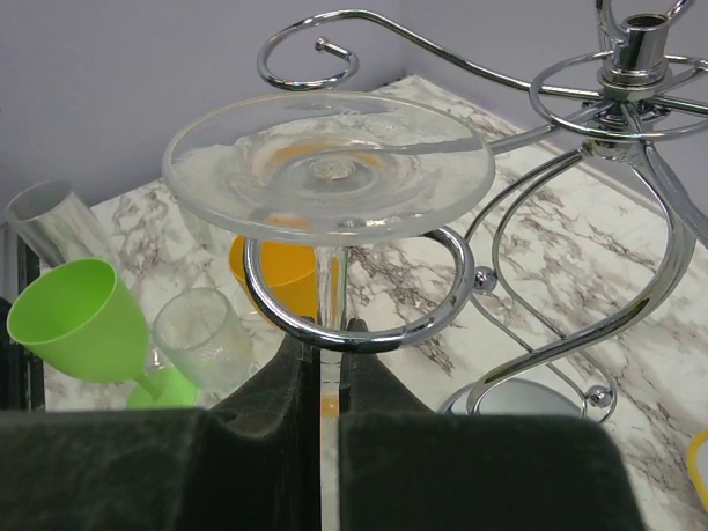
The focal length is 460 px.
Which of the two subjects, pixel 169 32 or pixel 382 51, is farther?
pixel 382 51

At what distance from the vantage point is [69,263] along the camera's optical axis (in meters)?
0.369

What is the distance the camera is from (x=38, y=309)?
0.354 m

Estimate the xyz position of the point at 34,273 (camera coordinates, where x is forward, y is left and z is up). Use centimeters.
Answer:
(62.9, 45.0, -1.1)

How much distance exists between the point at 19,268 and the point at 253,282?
28.00 inches

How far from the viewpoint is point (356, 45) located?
83.5cm

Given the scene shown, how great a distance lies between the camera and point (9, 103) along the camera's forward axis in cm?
62.7

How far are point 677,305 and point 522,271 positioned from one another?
150mm

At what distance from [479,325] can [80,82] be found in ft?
2.127

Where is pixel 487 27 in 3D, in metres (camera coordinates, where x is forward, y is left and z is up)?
(0.675, -0.199, 0.355)

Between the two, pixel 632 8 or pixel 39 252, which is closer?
pixel 39 252

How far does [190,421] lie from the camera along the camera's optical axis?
4.0 cm

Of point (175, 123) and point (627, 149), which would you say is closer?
point (627, 149)

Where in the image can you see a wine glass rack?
(627, 76)

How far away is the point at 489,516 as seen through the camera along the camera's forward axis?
0.029 metres

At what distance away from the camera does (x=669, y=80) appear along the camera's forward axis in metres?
0.130

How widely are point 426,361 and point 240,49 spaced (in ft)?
1.939

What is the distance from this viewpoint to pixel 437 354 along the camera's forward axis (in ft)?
1.473
